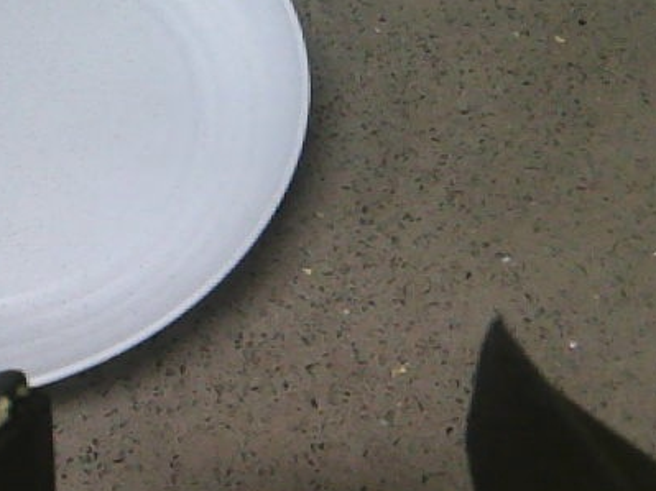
the plate at (12, 64) offset left or right of the fingertips (cm; positive means right)	-9.0
remaining stroke from the gripper tips to the plate at (12, 64) (cm)	20.4
fingers-to-plate at (12, 64) vertical offset, gripper frame (cm; positive means up)	1.2
